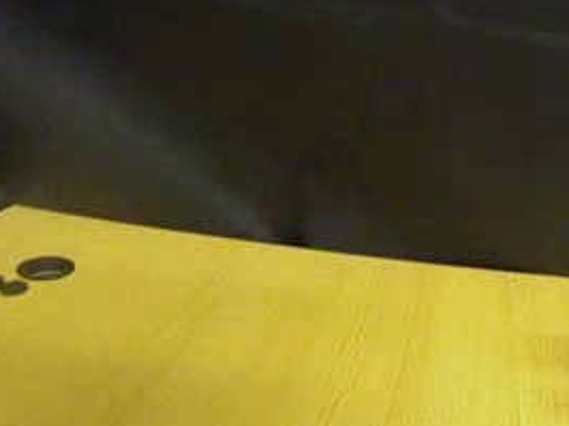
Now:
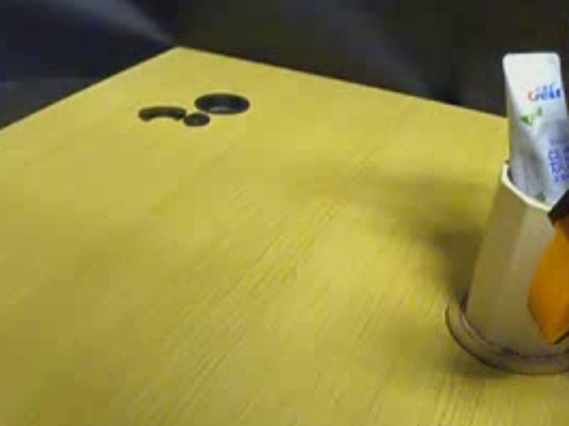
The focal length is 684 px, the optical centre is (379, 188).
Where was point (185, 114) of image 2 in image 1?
[3, 282]
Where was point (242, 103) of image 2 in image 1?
[68, 266]
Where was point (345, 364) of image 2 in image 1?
out of view
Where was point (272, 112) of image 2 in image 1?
[93, 270]
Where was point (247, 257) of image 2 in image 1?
out of view
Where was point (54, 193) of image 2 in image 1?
out of view
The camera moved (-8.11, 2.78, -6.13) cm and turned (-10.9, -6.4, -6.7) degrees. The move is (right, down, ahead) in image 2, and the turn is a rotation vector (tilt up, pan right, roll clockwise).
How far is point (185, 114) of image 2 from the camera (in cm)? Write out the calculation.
In image 1: (3, 282)
Lens distortion: too large to triangulate
Depth by eye ~ 59.7 cm
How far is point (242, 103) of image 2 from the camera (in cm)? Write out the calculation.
In image 1: (68, 266)
Lens distortion: too large to triangulate
Depth by eye ~ 63.4 cm
